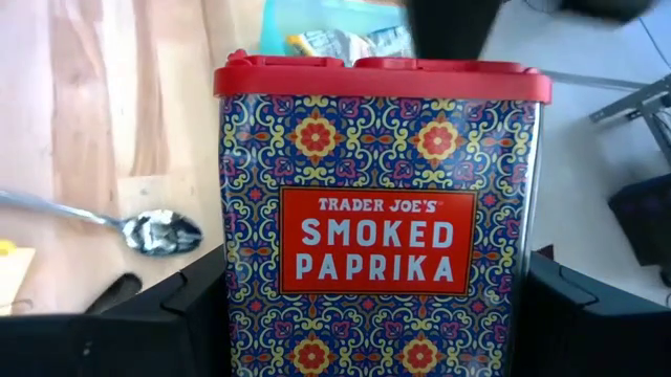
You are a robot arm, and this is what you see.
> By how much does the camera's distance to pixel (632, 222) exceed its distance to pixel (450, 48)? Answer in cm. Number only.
193.3
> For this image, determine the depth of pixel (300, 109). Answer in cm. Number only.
6.4
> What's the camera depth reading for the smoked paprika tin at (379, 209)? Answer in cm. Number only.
6.6
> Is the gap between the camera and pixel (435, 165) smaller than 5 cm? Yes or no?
No.
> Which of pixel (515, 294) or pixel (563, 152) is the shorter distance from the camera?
pixel (515, 294)
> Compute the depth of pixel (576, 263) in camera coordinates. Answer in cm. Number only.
184.8
